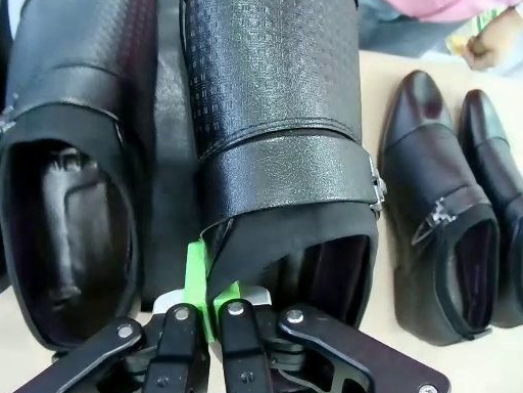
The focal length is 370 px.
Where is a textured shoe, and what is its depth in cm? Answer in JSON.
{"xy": [289, 180], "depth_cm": 9.9}
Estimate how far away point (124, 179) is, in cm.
14.3
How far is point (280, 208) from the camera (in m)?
0.099
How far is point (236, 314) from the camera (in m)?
0.102
